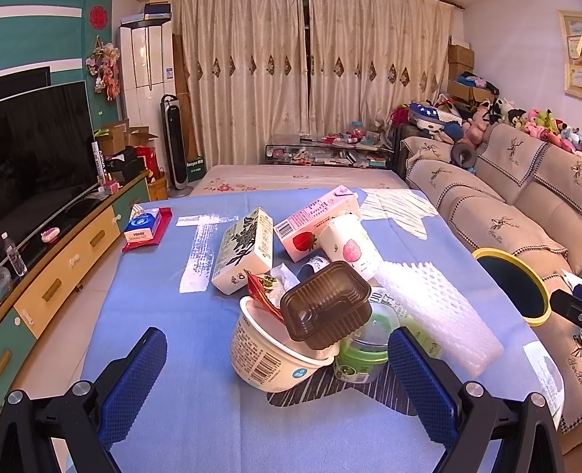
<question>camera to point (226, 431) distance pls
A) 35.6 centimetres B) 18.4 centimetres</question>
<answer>B</answer>
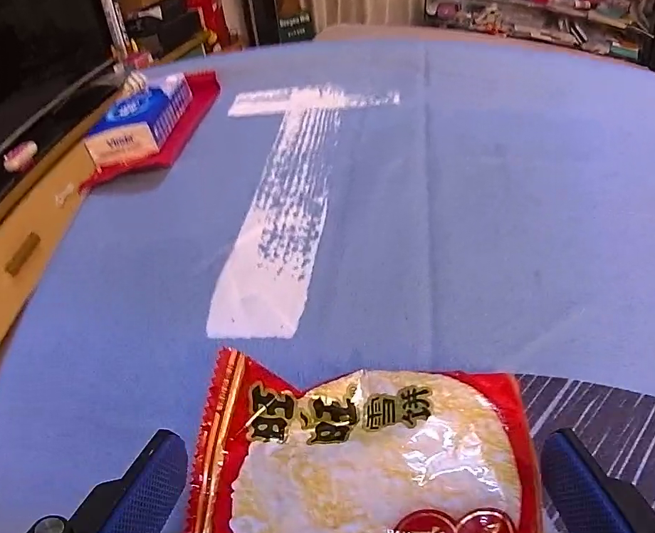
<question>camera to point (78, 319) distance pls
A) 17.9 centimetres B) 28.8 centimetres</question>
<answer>A</answer>
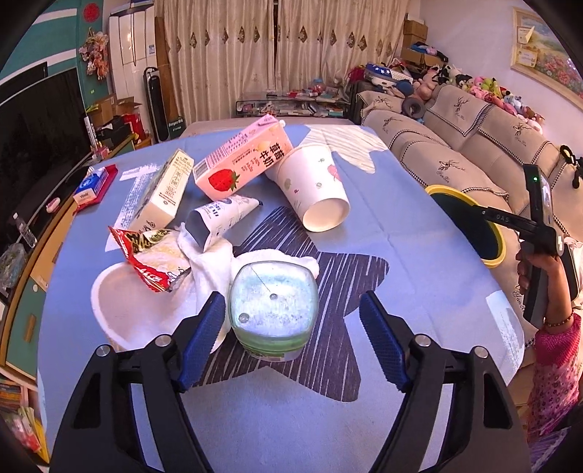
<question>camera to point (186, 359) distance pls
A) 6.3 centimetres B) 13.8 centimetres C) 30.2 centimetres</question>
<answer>A</answer>
